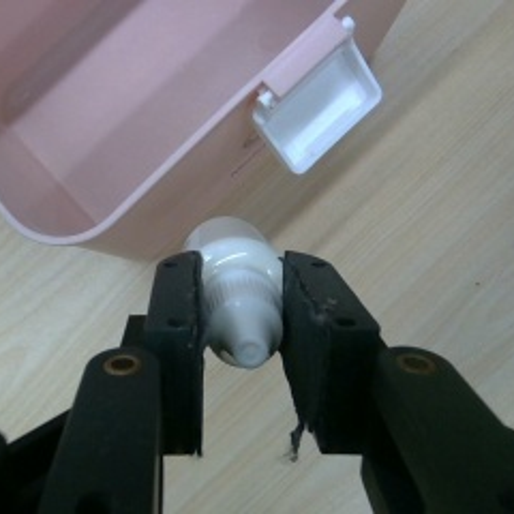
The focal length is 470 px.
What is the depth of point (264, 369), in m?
0.272
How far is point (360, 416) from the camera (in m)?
0.075
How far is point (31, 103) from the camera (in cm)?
29.0
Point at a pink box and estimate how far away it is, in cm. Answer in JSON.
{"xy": [84, 97], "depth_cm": 28.8}
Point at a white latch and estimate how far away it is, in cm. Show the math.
Position in the image: (305, 118)
Opposite edges: (267, 143), (364, 62)
Size in pixels = √((364 − 267)² + (143 − 62)²) = 126 px
Physical size ≈ 4.7 cm
Distance = focal length × physical size ÷ size in pixels = 470 × 4.7 ÷ 126 = 17.5 cm
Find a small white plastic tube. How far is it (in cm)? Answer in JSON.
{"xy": [243, 264], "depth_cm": 10.1}
